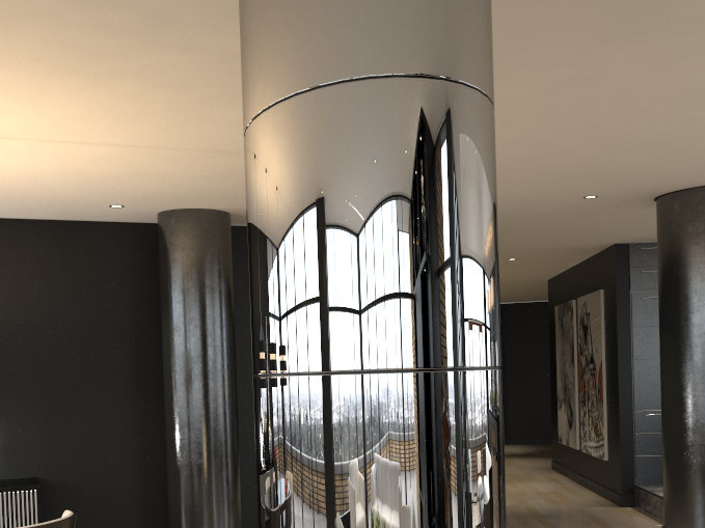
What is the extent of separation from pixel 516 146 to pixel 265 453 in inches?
141

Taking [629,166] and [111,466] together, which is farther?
[111,466]

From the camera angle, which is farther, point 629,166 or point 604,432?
point 604,432

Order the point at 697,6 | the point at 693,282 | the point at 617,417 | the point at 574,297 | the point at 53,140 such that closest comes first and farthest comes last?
the point at 697,6 → the point at 53,140 → the point at 693,282 → the point at 617,417 → the point at 574,297

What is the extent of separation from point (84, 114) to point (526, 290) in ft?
37.2

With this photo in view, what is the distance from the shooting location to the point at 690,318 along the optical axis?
21.5 feet

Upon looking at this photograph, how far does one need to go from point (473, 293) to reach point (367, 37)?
558 millimetres

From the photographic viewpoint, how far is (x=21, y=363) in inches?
276

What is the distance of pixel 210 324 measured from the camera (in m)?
6.85

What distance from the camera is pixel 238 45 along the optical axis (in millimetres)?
3629

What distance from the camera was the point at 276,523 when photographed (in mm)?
2023

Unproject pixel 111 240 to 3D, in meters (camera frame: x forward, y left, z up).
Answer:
(7.36, 1.89, 0.18)

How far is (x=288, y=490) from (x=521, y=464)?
40.4 ft

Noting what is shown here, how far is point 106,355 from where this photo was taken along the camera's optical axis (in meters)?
7.23

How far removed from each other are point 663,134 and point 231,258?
337 cm

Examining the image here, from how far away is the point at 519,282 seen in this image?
13517mm

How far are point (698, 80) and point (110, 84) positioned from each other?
2.56 metres

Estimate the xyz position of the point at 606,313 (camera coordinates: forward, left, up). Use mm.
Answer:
(9814, -2739, -533)

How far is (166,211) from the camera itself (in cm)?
698

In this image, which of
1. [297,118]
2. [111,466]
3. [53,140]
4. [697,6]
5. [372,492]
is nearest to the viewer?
[372,492]

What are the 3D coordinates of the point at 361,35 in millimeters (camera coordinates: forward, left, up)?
(1930, -20, 454)

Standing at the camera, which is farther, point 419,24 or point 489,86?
point 489,86

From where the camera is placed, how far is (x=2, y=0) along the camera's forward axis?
318cm
